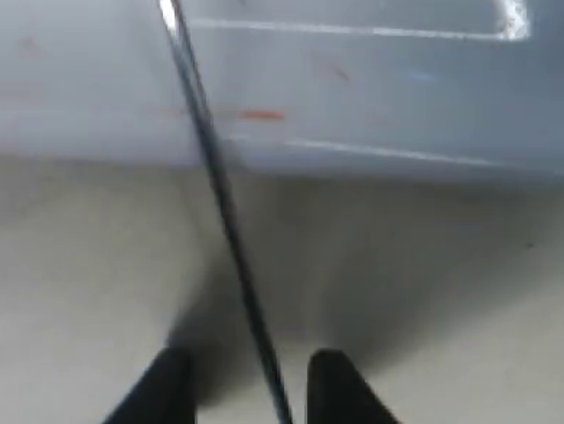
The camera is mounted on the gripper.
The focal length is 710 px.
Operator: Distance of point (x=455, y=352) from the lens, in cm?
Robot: I'd say 13.7 cm.
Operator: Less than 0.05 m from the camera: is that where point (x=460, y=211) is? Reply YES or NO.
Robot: NO.
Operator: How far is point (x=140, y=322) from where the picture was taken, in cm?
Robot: Roughly 11.6 cm.
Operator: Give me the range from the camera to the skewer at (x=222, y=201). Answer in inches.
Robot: The camera is 4.3 in from the skewer at (x=222, y=201).
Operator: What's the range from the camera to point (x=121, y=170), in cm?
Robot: Around 10.2 cm.
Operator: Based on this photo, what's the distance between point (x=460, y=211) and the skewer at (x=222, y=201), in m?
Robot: Close to 0.041 m.
